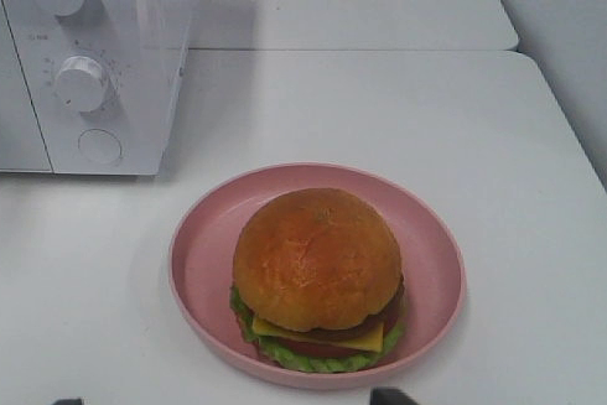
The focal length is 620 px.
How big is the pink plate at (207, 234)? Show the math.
Real size: about 20.4 cm
Edge pixels: (170, 276), (463, 276)
Size in the image = 463 - 170 = 293 px
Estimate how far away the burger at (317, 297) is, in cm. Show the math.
Real size: about 11.3 cm
Edge pixels: (317, 188), (317, 372)
Size in the image = 372 - 188 = 184 px
Depth = focal length * real size / size in the image = 620 * 11.3 / 184 = 38.1 cm
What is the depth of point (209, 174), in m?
0.553
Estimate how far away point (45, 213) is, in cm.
52.2
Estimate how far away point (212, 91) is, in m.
0.641
